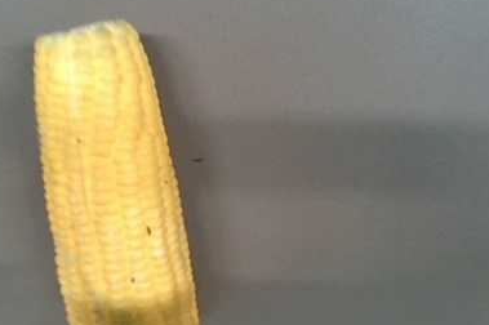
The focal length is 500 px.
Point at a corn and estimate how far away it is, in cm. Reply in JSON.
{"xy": [112, 195], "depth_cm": 16.3}
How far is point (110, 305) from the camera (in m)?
0.17
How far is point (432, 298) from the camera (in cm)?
23.0
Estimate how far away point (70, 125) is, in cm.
15.8
